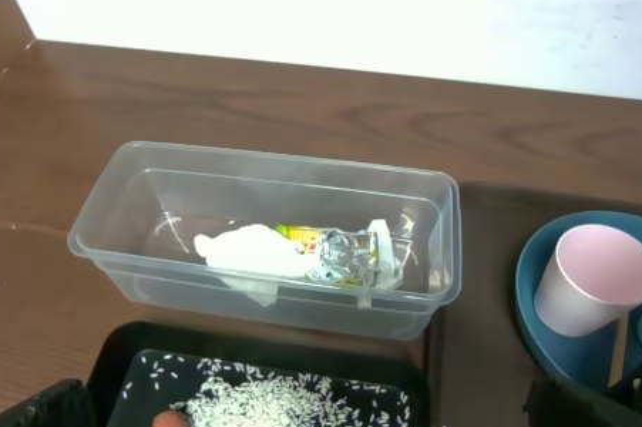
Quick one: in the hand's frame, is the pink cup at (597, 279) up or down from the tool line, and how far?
Down 12.0 cm
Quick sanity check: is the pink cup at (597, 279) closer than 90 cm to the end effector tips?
Yes
